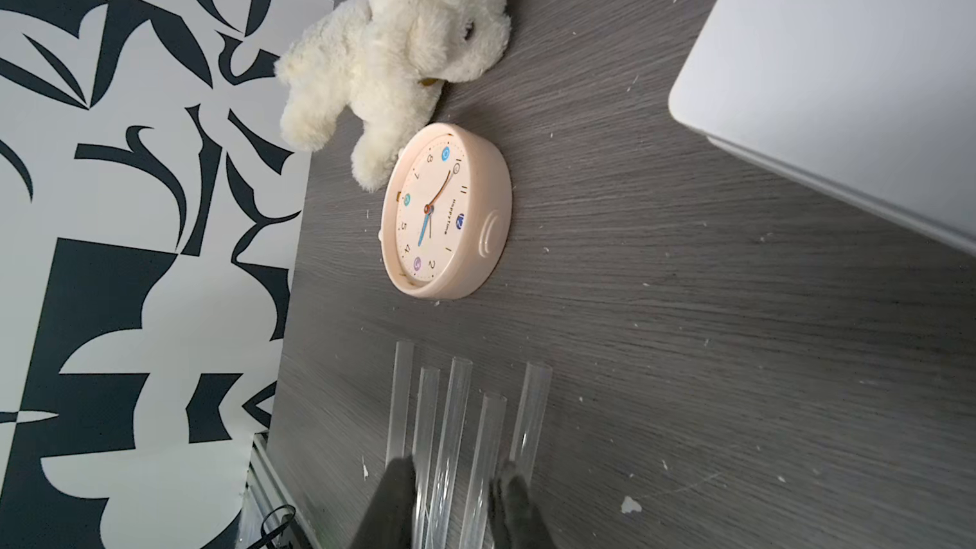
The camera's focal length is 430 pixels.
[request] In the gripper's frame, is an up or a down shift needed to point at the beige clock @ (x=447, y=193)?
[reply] Move the gripper down.
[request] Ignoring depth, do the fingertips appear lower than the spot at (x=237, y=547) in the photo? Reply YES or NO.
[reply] NO.
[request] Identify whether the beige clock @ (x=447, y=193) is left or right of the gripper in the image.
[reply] left
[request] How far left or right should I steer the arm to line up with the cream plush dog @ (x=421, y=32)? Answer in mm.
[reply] 32 millimeters to the left.
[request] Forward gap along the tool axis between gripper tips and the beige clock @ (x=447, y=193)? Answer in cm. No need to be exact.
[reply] Approx. 22 centimeters.
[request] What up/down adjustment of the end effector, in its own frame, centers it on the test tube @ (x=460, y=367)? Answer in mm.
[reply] Move 132 millimeters down.
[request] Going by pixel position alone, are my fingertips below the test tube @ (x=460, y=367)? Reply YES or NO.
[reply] YES.
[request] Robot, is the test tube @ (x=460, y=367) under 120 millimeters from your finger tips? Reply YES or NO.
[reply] NO.
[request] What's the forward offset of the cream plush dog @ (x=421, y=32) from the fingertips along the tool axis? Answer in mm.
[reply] I'd say 237 millimeters.
